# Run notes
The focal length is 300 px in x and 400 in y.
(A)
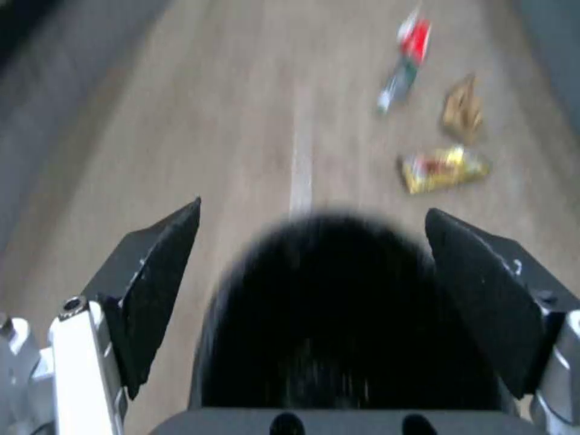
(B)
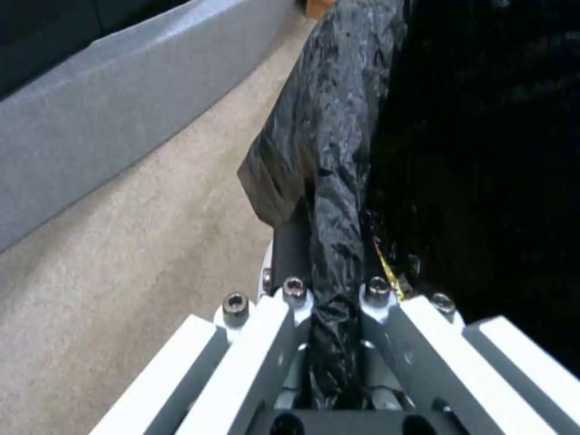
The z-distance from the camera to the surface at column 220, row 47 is 25 in.
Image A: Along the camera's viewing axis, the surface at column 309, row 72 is 34 in out.
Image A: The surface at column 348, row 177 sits 27 in from the camera.
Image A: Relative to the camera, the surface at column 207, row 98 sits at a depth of 31 in.
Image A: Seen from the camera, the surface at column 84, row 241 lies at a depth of 23 in.
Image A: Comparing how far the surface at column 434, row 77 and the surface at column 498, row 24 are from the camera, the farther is the surface at column 498, row 24.
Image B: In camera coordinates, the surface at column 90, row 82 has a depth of 18 in.
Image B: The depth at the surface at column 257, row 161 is 6 in.
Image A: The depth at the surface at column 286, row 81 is 33 in.
